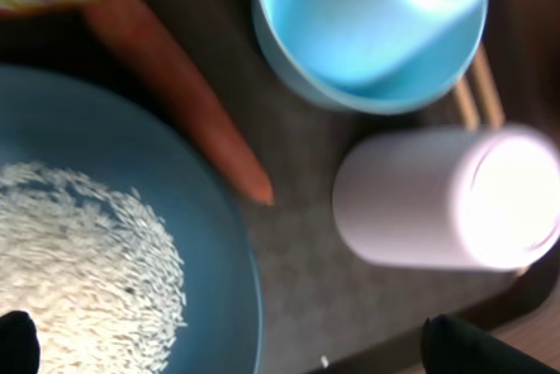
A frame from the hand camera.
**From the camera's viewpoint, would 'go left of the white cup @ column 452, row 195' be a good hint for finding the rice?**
yes

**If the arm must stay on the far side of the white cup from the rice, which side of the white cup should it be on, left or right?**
right

